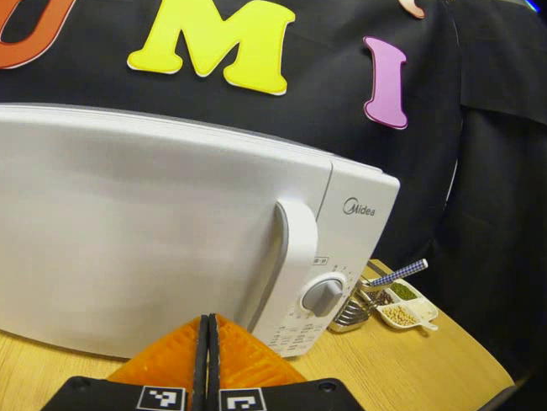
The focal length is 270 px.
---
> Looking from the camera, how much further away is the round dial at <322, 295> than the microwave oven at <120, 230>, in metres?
0.070 meters
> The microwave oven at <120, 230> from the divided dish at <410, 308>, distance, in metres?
0.480 meters
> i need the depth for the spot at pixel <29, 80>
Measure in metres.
0.309 meters
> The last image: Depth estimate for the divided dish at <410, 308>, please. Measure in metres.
0.412 meters
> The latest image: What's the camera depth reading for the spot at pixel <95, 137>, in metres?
0.113 meters
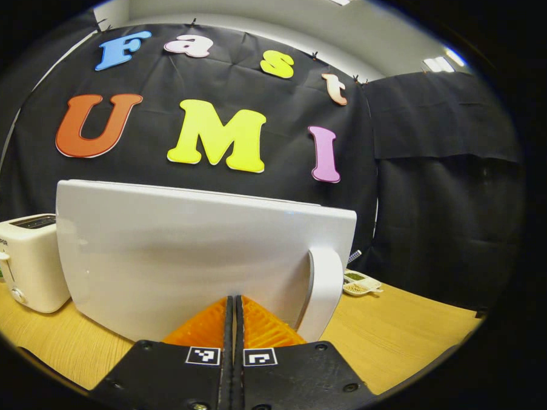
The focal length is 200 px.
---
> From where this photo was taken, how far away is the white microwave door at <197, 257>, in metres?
0.128 meters
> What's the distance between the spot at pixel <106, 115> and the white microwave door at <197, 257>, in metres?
0.693 meters
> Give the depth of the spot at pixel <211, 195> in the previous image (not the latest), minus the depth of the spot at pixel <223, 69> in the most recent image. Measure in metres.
-0.473 meters
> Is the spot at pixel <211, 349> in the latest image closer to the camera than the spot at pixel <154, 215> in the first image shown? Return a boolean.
True
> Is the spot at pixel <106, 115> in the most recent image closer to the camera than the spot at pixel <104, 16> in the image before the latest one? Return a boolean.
False
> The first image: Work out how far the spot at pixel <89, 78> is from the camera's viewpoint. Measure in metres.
0.373 meters
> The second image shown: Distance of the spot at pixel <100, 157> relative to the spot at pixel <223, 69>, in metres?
0.631 meters
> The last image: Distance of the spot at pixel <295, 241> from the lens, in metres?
0.142 meters
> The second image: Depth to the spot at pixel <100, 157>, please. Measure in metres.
0.408 meters
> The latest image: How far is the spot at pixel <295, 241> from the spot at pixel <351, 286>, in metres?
0.441 meters
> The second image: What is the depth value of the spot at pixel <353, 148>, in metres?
0.938 meters
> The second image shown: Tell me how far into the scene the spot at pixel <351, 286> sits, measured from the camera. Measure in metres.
0.463 meters
